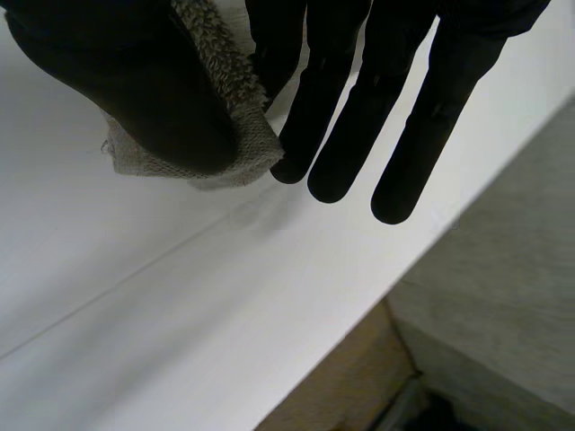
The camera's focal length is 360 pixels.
Please report the distance between the lens and the brown strip located at (349,385). No need to be exact. -> 122 cm
Looking at this photo, would you say the spot at (559,54) is nearer to the camera than the spot at (37,335)? -> no
Next, the distance between the spot at (490,219) and the brown strip located at (349,385). No need to be exact. -> 75 cm
distance from the spot at (559,54) to the spot at (476,353)? No need to be exact. -> 91 cm
what is the distance from camera to the spot at (476,353) minus the distance to the spot at (490,219)
No need to be exact. -> 27 cm
Guess how far the spot at (293,350) is from the lens. No need to be exact. -> 24 cm
What's the distance from my viewpoint to the spot at (358,343)? No need to be exact. -> 121 cm
